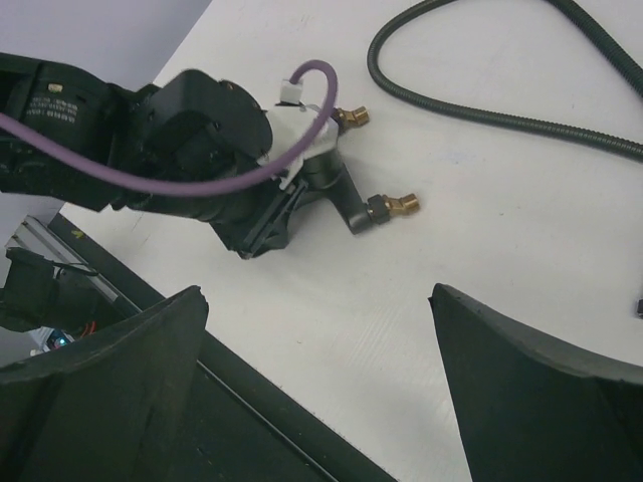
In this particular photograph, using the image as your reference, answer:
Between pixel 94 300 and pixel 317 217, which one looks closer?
pixel 317 217

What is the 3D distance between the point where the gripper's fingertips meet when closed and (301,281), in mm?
290

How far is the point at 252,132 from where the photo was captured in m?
0.278

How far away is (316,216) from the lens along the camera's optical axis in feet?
1.517

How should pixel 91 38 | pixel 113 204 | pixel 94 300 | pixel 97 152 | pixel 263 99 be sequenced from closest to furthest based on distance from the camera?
pixel 97 152, pixel 113 204, pixel 94 300, pixel 263 99, pixel 91 38

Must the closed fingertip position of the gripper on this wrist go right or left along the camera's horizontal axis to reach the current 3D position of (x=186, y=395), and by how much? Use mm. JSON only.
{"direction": "left", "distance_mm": 44}

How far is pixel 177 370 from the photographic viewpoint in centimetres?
12.1

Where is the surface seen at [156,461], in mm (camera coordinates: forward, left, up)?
(106, 45, -59)

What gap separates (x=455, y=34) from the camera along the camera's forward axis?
483mm

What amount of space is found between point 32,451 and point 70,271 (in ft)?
2.024

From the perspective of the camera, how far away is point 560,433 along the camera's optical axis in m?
0.070

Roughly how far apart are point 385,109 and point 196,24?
0.499m

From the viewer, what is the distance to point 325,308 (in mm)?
414

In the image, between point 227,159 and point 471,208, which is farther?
point 471,208

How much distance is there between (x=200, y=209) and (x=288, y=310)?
166 mm

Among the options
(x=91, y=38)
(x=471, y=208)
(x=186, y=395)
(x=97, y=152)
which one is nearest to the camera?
(x=186, y=395)

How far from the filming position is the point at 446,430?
32.6 centimetres

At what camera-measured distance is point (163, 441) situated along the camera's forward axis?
110 mm

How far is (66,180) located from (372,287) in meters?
0.276

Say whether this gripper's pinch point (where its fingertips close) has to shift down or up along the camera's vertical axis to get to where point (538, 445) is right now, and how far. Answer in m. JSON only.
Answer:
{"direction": "down", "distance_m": 0.022}

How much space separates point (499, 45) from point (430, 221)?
23.4cm

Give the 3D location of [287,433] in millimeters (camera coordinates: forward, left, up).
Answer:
(380, 34, -182)

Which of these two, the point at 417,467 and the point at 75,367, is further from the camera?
the point at 417,467

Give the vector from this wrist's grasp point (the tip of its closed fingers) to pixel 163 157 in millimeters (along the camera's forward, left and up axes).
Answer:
(111, 105, 77)

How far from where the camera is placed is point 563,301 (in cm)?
32.6

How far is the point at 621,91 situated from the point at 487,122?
0.120 m

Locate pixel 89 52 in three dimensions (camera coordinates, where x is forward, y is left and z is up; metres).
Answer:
(0.713, 0.429, 0.356)
